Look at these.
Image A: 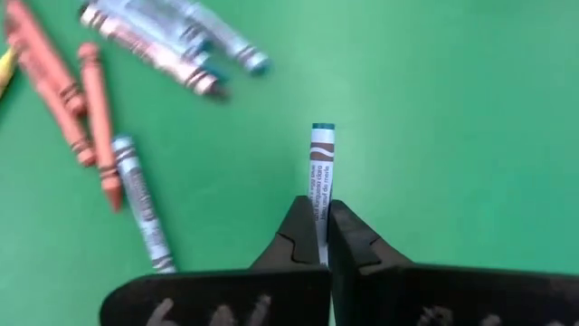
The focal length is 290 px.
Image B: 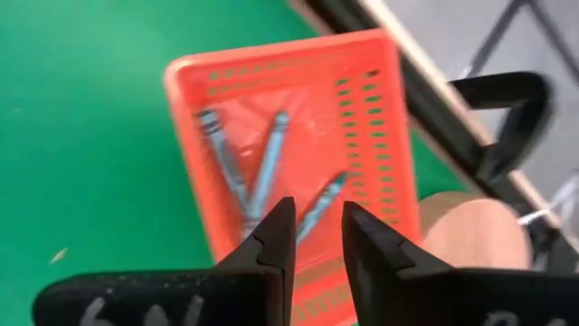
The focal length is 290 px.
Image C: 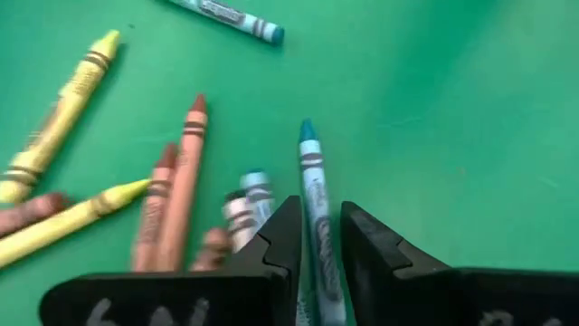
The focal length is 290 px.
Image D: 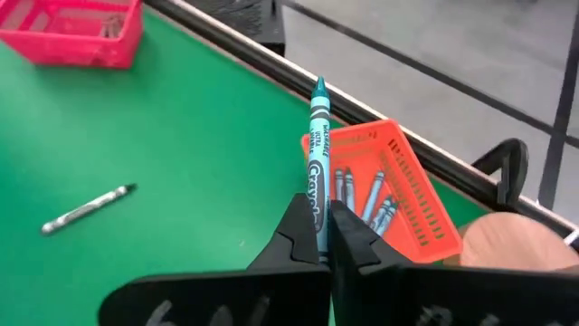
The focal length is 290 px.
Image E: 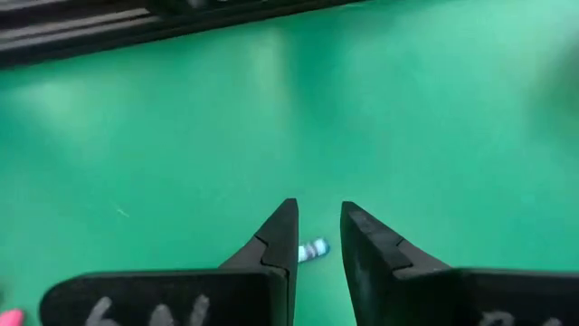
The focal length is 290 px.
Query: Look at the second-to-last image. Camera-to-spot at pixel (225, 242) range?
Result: about 32.6 centimetres
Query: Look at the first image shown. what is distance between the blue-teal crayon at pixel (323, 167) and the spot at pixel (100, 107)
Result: about 13.0 centimetres
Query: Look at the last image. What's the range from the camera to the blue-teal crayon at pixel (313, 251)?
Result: about 17.2 centimetres
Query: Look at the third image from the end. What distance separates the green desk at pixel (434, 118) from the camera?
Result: about 13.6 centimetres
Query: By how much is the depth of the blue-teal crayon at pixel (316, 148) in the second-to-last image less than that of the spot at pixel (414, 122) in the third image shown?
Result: 2.2 centimetres
